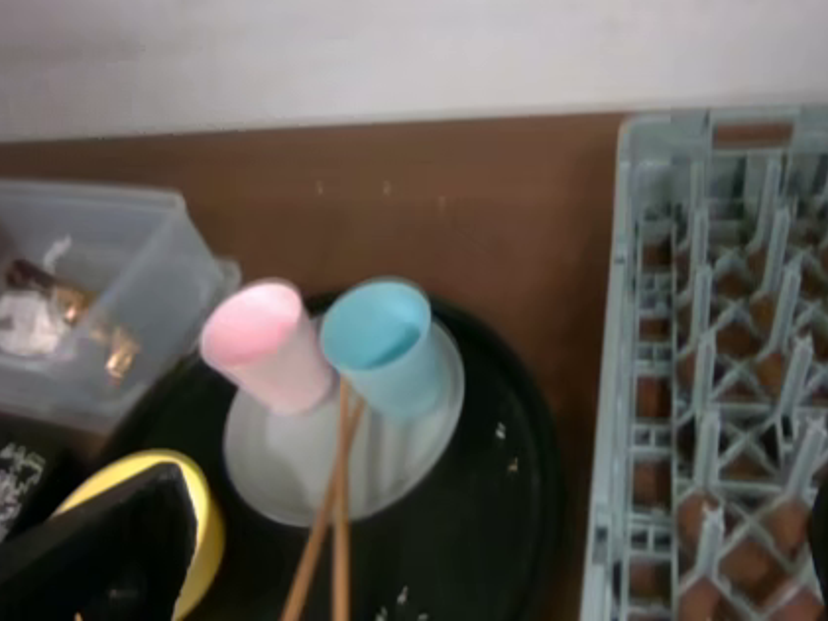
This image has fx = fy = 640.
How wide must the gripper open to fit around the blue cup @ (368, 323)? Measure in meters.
0.073 meters
